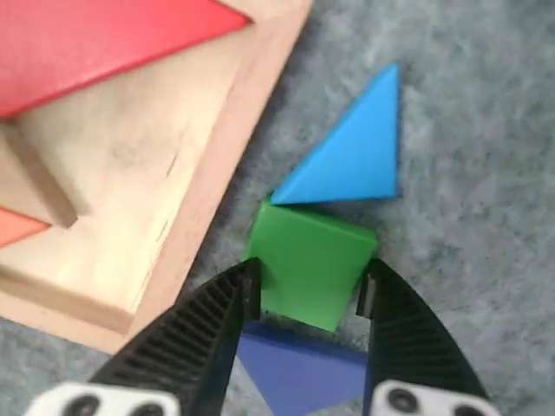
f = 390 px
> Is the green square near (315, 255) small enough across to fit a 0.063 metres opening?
Yep
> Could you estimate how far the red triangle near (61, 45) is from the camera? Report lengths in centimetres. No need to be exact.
Approximately 9 centimetres
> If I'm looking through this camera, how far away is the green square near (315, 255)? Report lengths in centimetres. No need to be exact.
Approximately 12 centimetres
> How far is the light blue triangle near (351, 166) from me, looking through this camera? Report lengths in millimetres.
Approximately 107 millimetres
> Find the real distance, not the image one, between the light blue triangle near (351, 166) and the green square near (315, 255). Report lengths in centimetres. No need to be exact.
Approximately 3 centimetres
